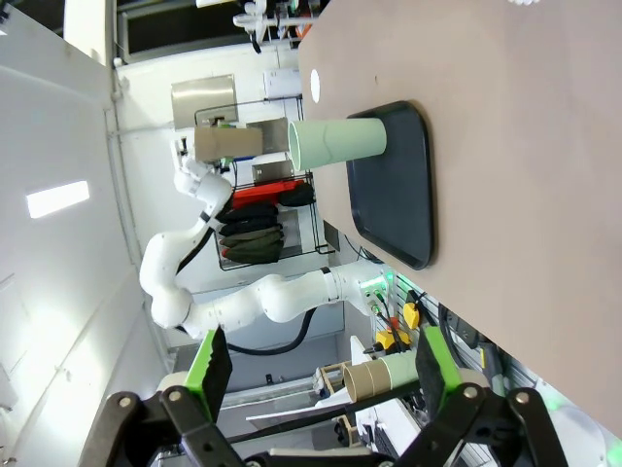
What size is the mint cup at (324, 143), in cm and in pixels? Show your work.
Real size: about 17.0 cm
Edge pixels: (290, 146), (385, 138)
Apparent size = sqrt((385 - 290)^2 + (146 - 138)^2) = 95 px
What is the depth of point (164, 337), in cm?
447.8
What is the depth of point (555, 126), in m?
0.245
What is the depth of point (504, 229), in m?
0.343
